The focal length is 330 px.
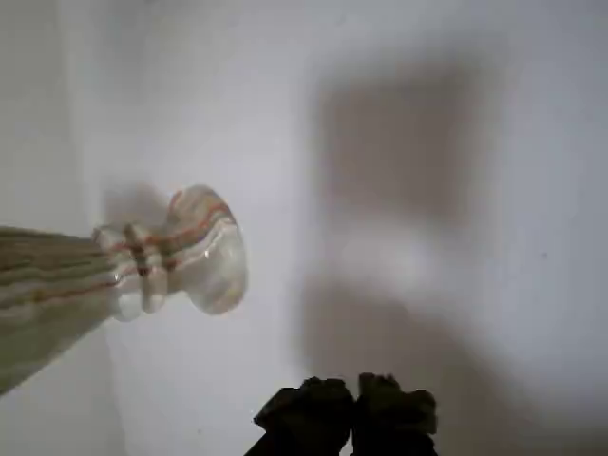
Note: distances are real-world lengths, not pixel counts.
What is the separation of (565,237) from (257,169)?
11.8 cm

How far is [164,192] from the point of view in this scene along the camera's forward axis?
0.761ft

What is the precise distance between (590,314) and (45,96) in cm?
42.7

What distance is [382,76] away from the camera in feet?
0.355

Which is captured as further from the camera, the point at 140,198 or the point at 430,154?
the point at 140,198

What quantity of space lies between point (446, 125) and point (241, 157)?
96 mm

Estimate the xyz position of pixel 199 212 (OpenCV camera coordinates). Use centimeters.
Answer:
(-4.3, -2.0, 18.0)

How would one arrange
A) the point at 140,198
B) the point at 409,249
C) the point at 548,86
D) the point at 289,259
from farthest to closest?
1. the point at 140,198
2. the point at 289,259
3. the point at 409,249
4. the point at 548,86

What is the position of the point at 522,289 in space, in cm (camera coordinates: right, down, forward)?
(7.1, 1.2, 9.6)

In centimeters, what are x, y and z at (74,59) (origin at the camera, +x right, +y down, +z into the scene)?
(-17.5, -16.4, 28.5)

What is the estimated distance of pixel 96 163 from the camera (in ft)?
1.027

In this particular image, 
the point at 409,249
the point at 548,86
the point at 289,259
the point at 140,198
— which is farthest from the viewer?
the point at 140,198

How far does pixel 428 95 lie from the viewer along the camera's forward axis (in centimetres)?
10.0

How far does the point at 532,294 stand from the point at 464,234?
2.4cm

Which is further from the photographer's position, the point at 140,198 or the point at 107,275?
the point at 140,198

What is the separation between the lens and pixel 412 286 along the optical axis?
0.393 ft

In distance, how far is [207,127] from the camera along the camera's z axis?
0.180 m

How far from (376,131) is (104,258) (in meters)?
0.119

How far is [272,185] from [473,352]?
0.342 feet

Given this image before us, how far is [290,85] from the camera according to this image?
13.4 centimetres

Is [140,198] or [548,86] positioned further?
[140,198]

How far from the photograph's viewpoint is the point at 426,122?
10.2 centimetres

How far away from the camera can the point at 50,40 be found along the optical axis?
308 millimetres
